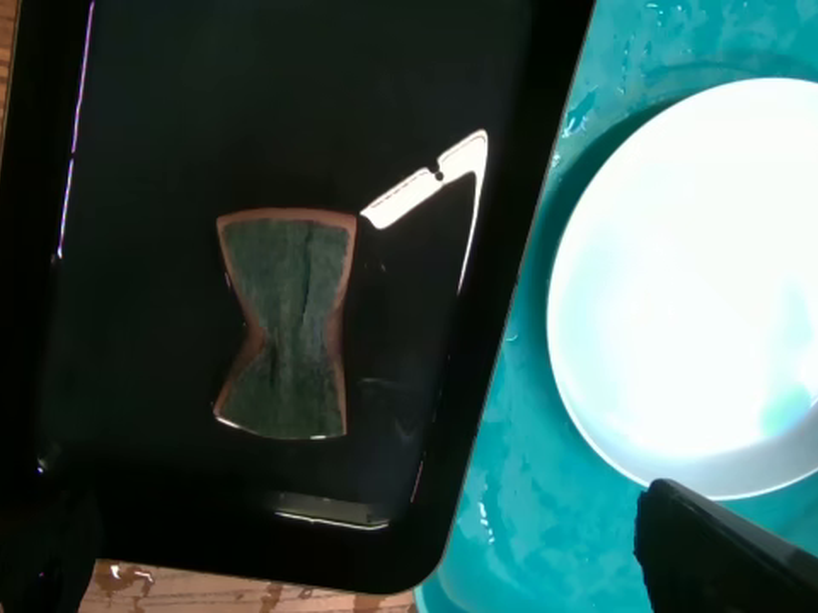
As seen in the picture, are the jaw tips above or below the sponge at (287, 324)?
Below.

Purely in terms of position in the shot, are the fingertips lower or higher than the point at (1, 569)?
Higher.

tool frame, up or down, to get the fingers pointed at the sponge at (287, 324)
Down.

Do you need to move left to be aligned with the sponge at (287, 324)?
Yes.

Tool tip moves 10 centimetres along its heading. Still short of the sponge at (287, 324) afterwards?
Yes.

